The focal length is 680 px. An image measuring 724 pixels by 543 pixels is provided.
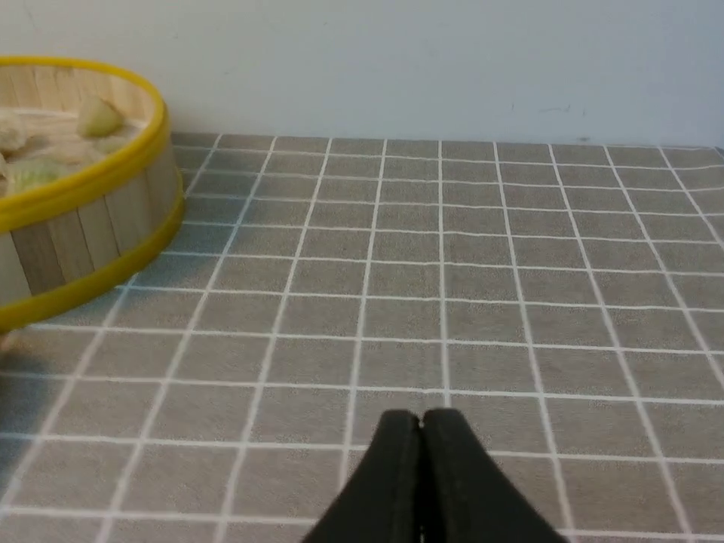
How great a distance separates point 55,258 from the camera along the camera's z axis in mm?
338

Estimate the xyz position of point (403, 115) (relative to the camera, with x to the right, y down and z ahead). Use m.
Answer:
(0.032, -0.118, 0.516)

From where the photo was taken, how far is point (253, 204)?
443 millimetres

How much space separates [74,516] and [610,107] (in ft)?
1.44

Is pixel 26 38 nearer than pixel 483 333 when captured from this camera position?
No

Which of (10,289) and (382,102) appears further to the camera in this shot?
(382,102)

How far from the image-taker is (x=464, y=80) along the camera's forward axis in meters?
0.50

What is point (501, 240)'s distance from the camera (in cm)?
40.3

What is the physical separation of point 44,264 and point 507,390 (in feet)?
0.74

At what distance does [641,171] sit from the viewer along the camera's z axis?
0.48 metres

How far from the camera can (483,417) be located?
0.29m

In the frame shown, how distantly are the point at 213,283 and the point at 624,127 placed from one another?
1.099 feet

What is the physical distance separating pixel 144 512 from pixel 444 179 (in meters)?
0.30

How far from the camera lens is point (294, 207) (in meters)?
0.44

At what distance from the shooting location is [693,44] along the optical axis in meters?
0.48

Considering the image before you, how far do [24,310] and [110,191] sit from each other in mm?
71

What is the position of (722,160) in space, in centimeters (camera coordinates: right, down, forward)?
(26.5, -8.2, 49.8)

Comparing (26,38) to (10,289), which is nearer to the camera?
(10,289)

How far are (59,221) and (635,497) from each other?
0.917 ft

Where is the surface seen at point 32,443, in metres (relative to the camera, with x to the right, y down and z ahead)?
(-0.136, 0.071, 0.286)

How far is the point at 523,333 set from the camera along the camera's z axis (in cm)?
33.2
